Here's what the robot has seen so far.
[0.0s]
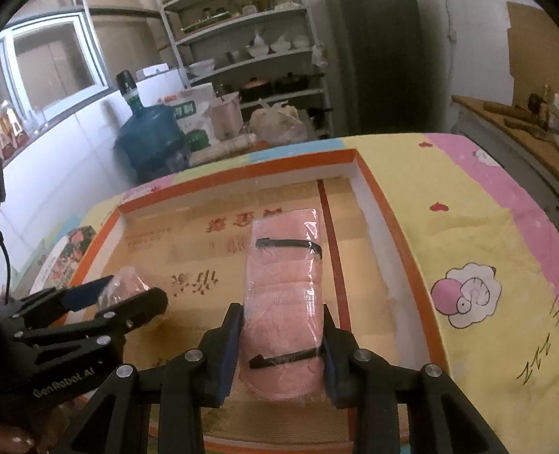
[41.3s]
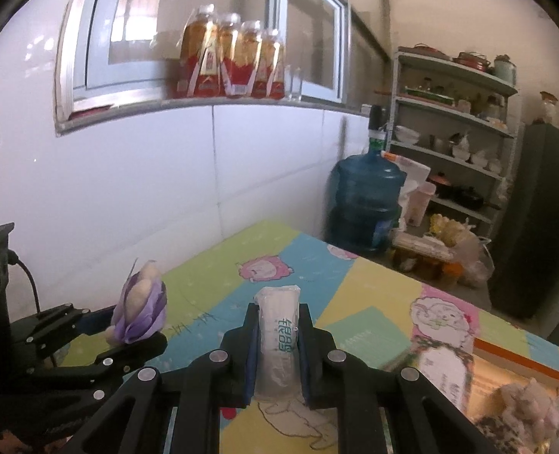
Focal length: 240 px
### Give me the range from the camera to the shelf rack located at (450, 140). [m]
It's roughly 1.446m from the lens.

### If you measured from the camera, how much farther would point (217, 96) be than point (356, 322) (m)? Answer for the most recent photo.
Depth difference is 0.156m.

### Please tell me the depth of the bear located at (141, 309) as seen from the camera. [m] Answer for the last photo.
Roughly 0.116m from the viewpoint.

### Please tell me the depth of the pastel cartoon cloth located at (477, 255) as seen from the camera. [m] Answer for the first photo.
Roughly 0.133m from the viewpoint.

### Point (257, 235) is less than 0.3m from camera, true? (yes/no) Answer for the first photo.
yes

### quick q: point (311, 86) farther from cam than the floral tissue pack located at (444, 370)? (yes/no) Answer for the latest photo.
yes

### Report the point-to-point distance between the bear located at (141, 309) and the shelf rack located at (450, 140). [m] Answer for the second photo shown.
2.111m or so.

